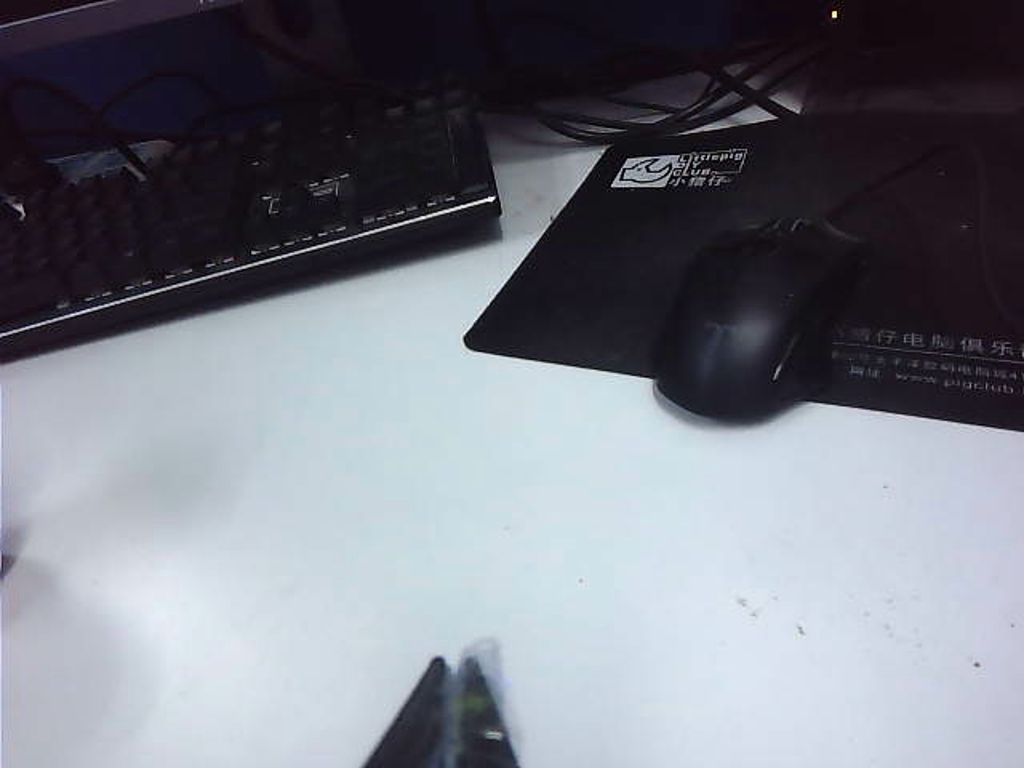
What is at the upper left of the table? It is a black keyboard.
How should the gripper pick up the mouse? Grip its sides gently, minding the cable.
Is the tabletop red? No, it's white.
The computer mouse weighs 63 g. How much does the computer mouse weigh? 63 g
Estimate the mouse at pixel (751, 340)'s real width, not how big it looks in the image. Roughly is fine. 6 centimetres.
